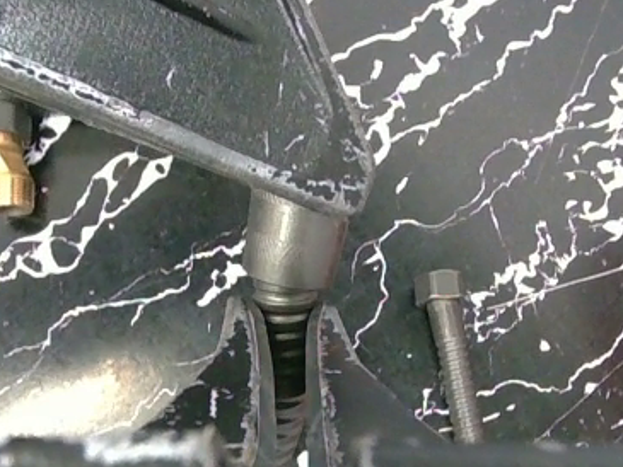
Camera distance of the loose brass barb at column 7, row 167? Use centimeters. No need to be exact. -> The camera is 31 centimeters from the loose brass barb at column 7, row 167.
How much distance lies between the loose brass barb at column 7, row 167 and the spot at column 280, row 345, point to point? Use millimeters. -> roughly 222 millimeters
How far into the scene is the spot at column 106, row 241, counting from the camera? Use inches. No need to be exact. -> 13 inches or so.
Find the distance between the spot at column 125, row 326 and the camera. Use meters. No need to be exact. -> It's about 0.30 meters away.
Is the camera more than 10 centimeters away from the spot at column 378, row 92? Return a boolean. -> True
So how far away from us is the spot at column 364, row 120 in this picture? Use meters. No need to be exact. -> Maybe 0.35 meters.
